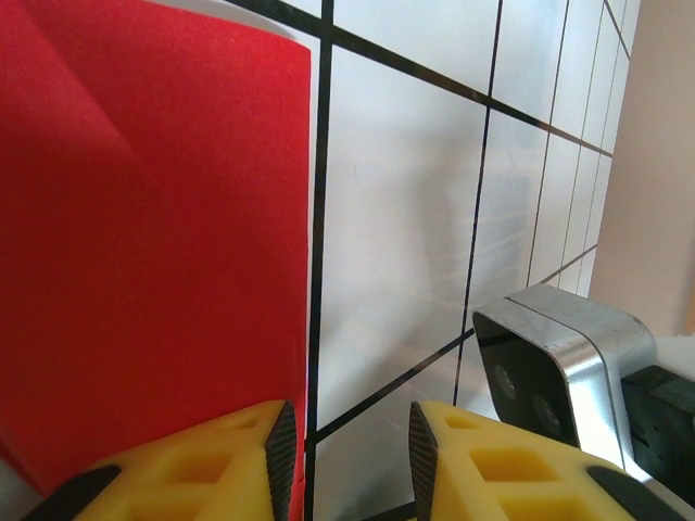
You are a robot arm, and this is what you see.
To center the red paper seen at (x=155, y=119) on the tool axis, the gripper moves 3.0 centimetres left and 6.3 centimetres up.
